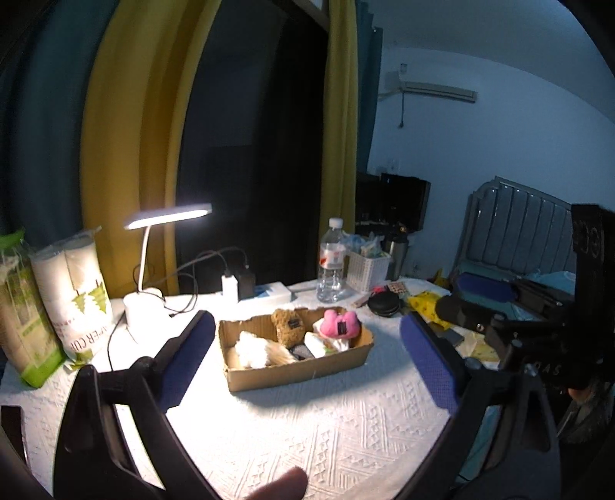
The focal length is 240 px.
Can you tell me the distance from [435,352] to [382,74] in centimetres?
269.4

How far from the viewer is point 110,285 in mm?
461

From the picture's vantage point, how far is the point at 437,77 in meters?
1.569

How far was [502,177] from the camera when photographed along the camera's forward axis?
1.557 m

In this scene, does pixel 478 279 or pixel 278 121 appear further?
pixel 278 121

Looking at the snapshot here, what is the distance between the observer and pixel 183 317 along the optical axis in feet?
1.570

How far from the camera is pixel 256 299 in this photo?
22.41 inches

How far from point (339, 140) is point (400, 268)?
0.709 metres

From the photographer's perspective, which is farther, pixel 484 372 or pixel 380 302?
pixel 380 302

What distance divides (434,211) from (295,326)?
207.8 centimetres

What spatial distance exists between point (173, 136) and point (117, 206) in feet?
0.742

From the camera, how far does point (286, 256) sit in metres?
1.239

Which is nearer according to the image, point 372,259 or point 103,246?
point 103,246

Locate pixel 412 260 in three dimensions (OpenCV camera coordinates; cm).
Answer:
(107.3, 11.6, 219.9)

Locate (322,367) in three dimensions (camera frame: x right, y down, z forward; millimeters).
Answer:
(28, 199, 358)

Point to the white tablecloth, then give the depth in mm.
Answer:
(307,435), 260 mm

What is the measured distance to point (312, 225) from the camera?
1.258m

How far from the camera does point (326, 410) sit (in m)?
0.306
